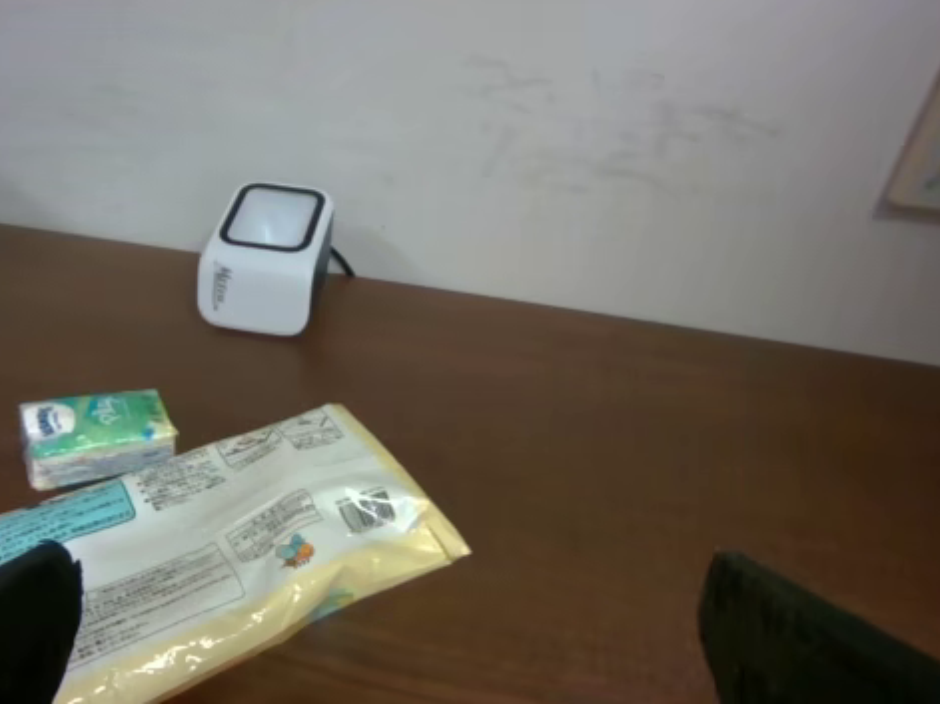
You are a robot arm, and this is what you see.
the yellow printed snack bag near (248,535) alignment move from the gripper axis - 6.3 centimeters left, then 12.7 centimeters down
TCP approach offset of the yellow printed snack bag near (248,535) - 15.5 centimeters
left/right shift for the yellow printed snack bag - 6.3 centimeters left
